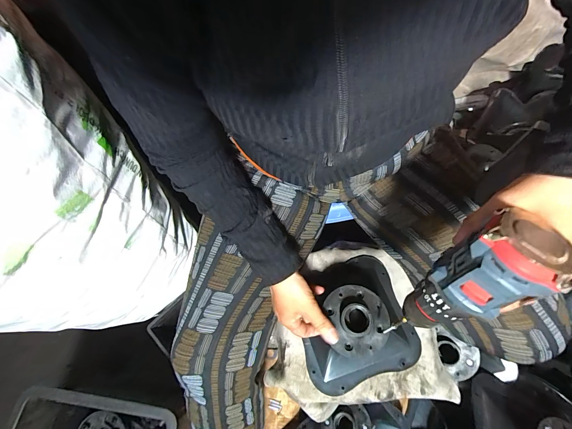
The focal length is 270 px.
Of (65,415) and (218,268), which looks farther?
(65,415)

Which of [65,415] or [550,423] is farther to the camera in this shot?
[65,415]

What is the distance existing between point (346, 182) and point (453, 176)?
16.1cm

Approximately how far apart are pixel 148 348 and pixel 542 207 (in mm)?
930

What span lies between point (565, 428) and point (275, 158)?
0.601 m

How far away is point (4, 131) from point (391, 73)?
0.359 meters

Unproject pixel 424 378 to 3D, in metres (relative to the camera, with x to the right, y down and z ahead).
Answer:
(0.216, 0.257, 0.424)

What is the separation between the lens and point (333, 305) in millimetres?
404

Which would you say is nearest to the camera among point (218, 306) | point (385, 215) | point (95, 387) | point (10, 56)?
point (10, 56)

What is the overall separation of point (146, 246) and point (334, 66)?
0.433 metres

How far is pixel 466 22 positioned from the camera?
200mm

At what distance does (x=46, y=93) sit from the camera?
0.299 m

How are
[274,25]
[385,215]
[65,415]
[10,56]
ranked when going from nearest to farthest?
1. [274,25]
2. [10,56]
3. [385,215]
4. [65,415]

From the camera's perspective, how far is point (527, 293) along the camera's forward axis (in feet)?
0.614

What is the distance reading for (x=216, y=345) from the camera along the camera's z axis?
14.97 inches

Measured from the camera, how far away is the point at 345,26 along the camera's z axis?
7.04 inches

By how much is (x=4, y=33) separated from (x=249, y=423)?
57.7 centimetres

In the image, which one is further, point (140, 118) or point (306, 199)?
point (306, 199)

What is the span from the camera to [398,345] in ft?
1.435

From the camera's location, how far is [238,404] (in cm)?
41.1

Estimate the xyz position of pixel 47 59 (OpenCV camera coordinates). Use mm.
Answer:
(-287, -186, 325)

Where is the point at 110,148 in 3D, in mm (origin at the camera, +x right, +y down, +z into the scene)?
(-256, -97, 396)

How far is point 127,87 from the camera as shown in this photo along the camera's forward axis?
0.243 m
